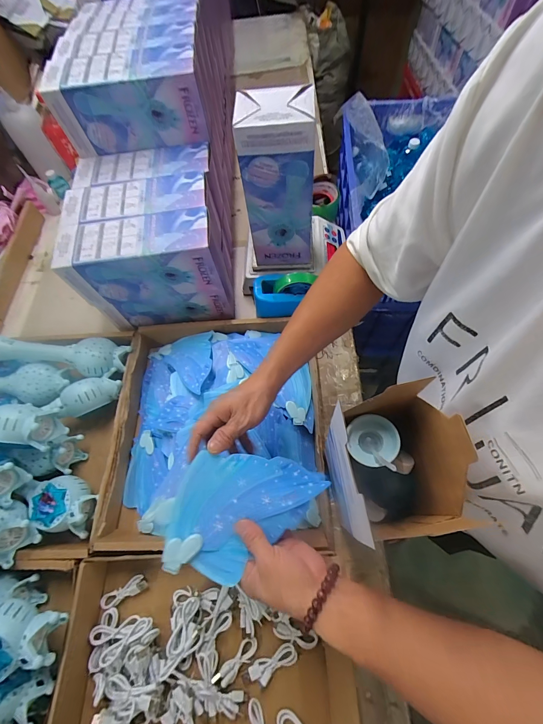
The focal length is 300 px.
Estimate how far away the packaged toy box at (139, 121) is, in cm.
53.3
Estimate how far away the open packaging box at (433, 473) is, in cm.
29.5
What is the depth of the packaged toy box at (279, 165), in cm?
50.7
